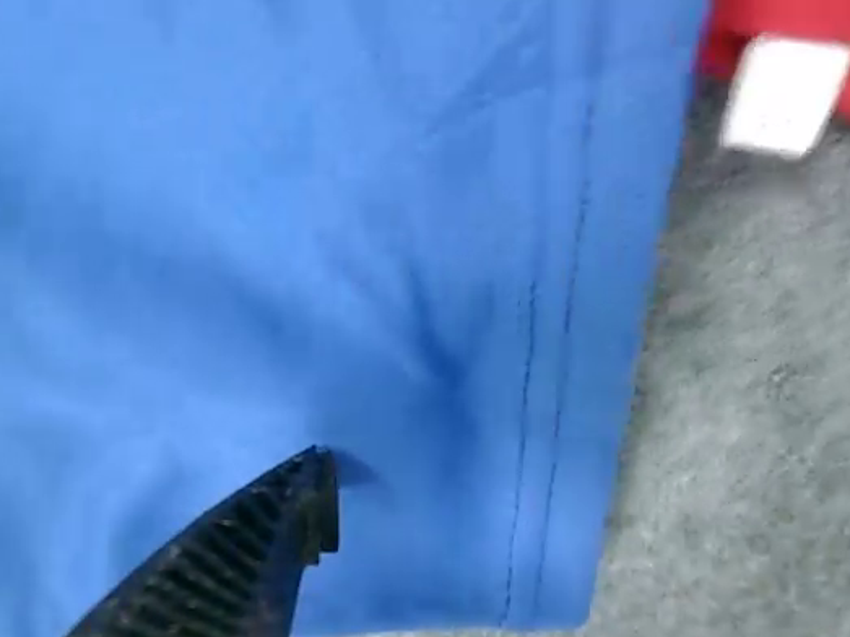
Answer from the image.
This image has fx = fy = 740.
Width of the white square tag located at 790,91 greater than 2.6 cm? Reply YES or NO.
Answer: NO
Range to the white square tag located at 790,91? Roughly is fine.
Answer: Close to 11 cm.
